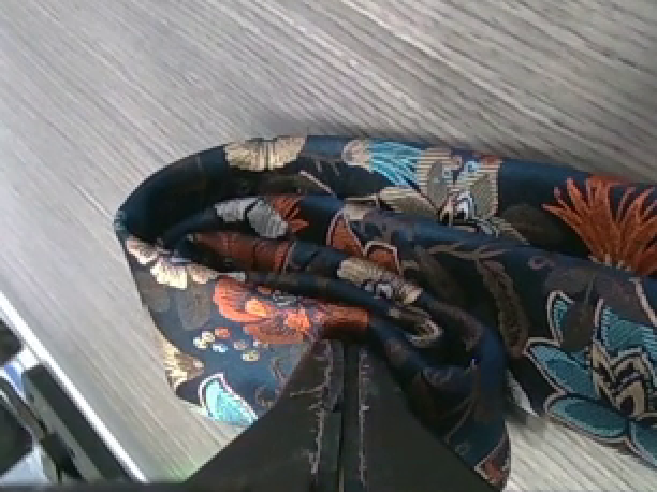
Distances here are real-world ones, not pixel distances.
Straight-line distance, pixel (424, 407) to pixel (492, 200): 3.7 centimeters.
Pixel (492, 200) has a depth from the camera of 12.8 centimeters.
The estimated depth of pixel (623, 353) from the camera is 10.4 centimeters.
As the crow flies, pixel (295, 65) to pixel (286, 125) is 1.5 centimeters.
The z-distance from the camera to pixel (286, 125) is 17.4 centimeters.
